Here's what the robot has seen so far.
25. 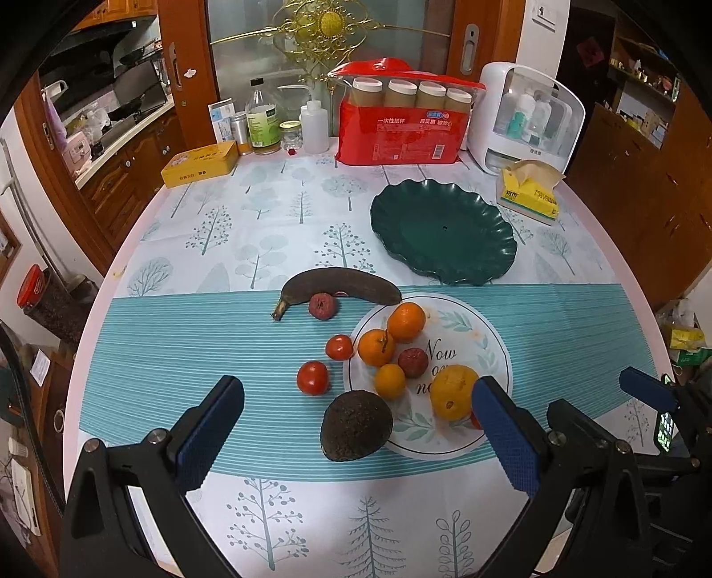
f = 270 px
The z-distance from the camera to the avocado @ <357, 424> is 202 mm.
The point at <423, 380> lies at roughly 281 mm from the camera.
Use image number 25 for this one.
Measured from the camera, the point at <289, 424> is 252 mm away.
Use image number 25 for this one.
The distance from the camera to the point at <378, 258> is 379 mm.
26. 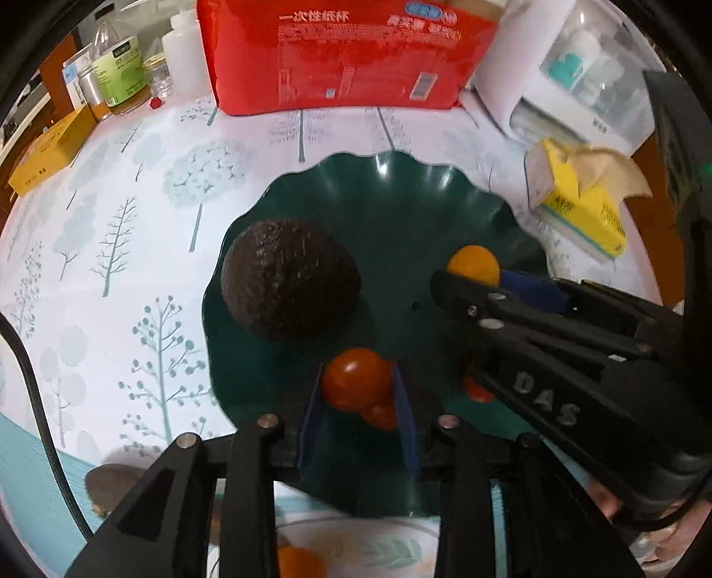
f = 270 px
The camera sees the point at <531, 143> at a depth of 265 mm.
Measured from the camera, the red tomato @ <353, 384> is 105 mm away.
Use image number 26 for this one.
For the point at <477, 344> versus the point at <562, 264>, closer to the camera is the point at <477, 344>.
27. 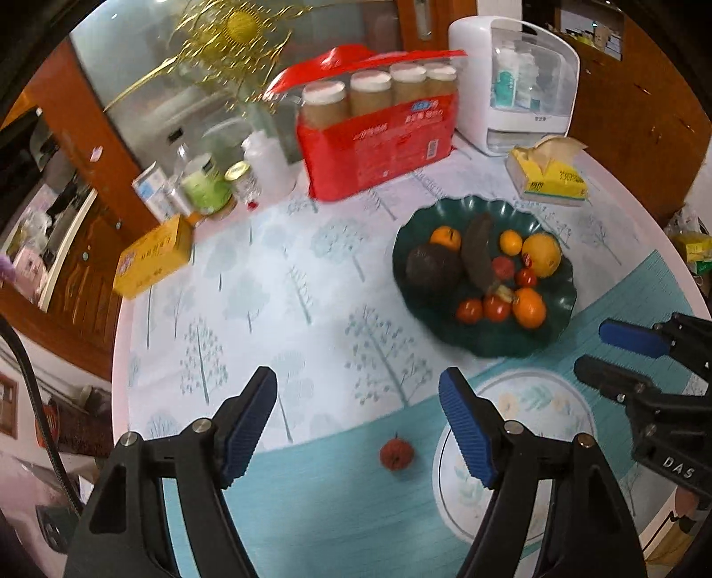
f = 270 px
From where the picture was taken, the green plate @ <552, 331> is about 245 mm away.
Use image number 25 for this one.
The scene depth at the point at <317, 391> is 256 mm.
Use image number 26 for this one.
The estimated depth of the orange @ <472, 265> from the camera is 132 mm.
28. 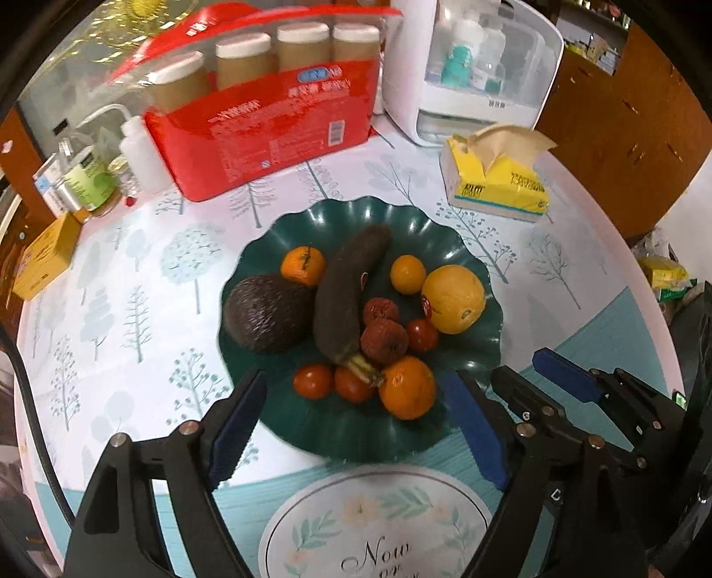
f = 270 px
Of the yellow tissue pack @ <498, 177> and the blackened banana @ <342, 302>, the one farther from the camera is the yellow tissue pack.
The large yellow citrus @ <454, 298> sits 196 mm from the camera.
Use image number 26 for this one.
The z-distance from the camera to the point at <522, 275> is 129 mm.
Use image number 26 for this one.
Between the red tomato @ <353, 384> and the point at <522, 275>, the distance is 106 mm.
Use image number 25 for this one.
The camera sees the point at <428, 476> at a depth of 223 mm.
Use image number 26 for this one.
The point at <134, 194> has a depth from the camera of 173 mm.
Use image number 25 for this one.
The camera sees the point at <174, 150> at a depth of 1393 mm.
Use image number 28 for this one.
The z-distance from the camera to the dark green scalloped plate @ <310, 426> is 182 mm.
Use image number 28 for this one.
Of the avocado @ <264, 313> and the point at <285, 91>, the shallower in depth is the avocado @ <264, 313>.
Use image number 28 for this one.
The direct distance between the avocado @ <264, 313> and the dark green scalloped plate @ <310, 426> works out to 88 mm.
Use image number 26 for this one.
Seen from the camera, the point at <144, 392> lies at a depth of 131 mm.
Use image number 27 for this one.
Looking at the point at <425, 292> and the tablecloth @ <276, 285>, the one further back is the tablecloth @ <276, 285>.
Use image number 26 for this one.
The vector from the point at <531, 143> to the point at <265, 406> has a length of 413 mm.
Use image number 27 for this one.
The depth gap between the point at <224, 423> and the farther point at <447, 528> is 113 mm.
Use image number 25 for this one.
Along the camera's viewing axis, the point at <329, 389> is 274 mm out.
